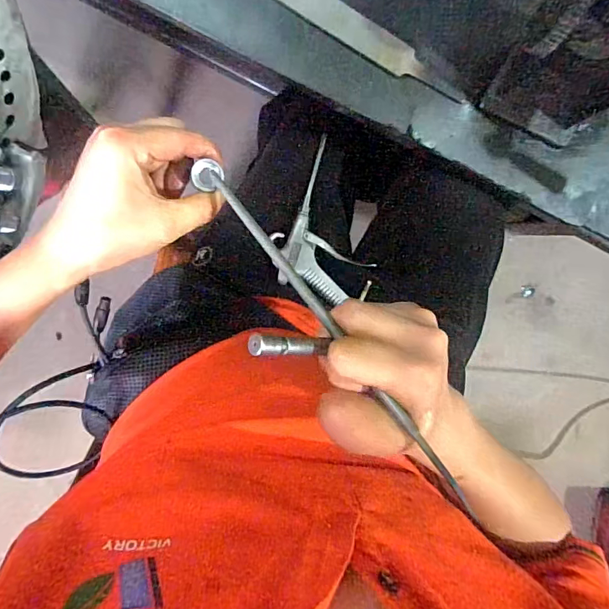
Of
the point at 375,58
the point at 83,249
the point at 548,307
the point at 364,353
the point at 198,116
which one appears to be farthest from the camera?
the point at 548,307

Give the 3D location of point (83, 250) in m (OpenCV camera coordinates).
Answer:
(-0.128, -0.032, 0.256)

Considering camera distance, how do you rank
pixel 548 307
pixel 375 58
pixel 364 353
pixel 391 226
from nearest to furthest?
1. pixel 364 353
2. pixel 375 58
3. pixel 391 226
4. pixel 548 307

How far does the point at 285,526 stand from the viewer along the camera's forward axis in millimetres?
243

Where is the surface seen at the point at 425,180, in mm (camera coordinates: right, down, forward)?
(130, -135, 472)

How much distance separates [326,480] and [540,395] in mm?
986

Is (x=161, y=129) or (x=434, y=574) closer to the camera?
(x=434, y=574)

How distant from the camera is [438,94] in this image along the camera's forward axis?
0.355 metres

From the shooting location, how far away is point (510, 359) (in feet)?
3.520

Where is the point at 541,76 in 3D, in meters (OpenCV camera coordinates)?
(0.188, -0.182, 0.343)

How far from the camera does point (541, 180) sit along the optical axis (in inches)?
14.98

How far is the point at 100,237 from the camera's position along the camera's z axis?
25.4cm

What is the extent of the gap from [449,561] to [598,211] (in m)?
0.319

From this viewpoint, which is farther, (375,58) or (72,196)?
(375,58)

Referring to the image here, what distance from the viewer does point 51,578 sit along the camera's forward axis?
0.203 metres

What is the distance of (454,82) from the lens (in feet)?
1.155

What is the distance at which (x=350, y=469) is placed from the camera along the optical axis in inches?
11.43

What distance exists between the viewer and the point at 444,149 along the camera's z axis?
14.55 inches

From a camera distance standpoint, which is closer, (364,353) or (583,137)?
(364,353)

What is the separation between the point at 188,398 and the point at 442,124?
31.0 centimetres

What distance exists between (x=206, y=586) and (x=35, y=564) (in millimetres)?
79

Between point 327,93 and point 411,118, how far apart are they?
2.88 inches

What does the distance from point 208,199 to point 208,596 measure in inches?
8.37
